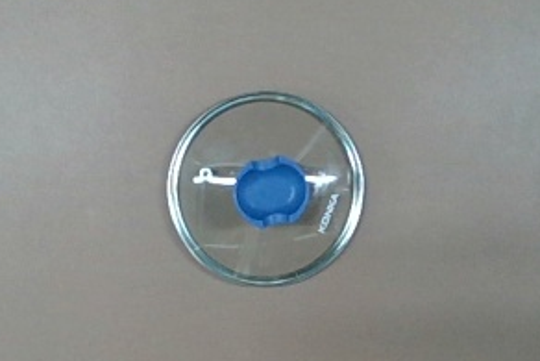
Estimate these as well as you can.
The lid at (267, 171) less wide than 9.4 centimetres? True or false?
false
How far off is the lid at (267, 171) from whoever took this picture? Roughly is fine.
approximately 59 centimetres
